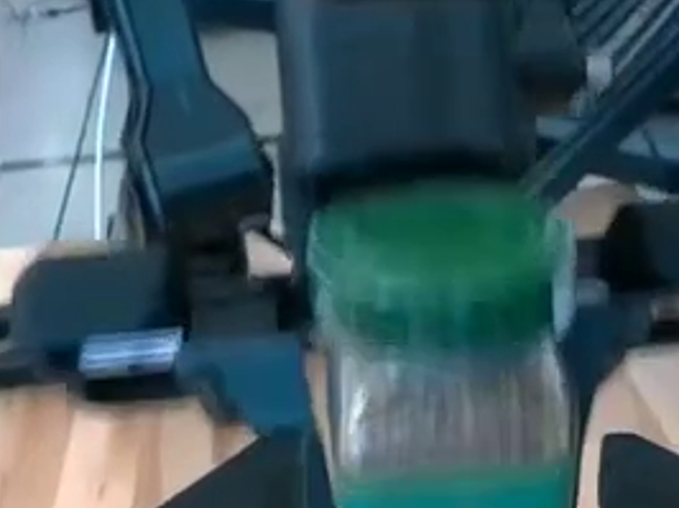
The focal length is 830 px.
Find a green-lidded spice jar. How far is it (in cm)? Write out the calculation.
Pixel: (437, 256)
Opposite edges: (333, 457), (574, 431)
Size in the image = sqrt((574 - 333)^2 + (457 - 431)^2) = 242 px
Physical size: about 4.1 cm
Distance from the camera = focal length * physical size / size in the image = 830 * 4.1 / 242 = 14.1 cm
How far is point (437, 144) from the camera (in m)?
0.155
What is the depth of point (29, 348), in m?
0.186
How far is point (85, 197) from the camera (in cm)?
248.1
